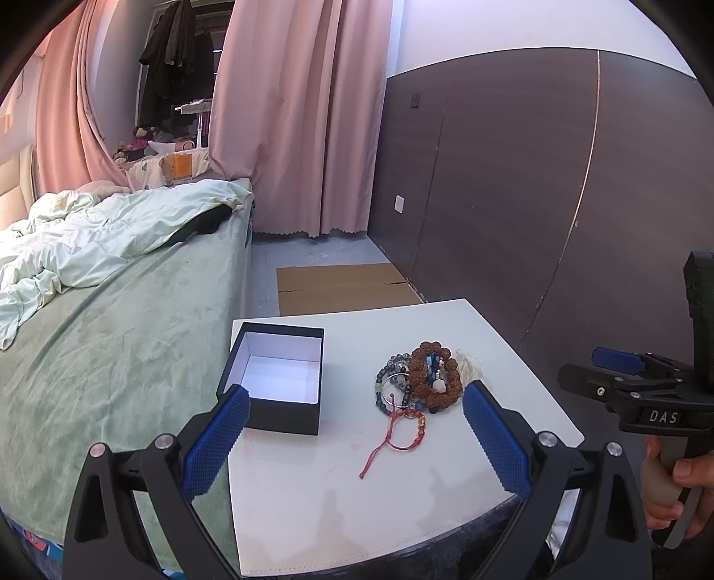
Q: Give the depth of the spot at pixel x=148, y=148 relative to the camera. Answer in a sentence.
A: Looking through the camera, the spot at pixel x=148, y=148 is about 141.8cm away.
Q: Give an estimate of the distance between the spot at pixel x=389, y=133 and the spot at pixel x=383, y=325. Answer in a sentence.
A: Measured in 3D, the distance from the spot at pixel x=389, y=133 to the spot at pixel x=383, y=325 is 151.9cm.
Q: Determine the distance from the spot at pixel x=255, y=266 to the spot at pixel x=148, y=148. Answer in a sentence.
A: The distance of the spot at pixel x=255, y=266 from the spot at pixel x=148, y=148 is about 147.1cm.
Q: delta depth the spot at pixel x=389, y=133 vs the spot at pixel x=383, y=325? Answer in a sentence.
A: The depth of the spot at pixel x=389, y=133 minus the depth of the spot at pixel x=383, y=325 comes out to 102.0cm.
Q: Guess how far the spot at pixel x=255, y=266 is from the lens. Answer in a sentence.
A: In this image, the depth of the spot at pixel x=255, y=266 is roughly 150.3cm.
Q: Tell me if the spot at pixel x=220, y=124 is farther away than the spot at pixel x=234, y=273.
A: Yes
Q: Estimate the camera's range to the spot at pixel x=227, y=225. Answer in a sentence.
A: The camera is separated from the spot at pixel x=227, y=225 by 77.7cm.
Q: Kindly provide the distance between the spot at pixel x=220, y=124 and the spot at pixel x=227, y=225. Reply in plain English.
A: Straight-line distance, the spot at pixel x=220, y=124 to the spot at pixel x=227, y=225: 85.5cm.
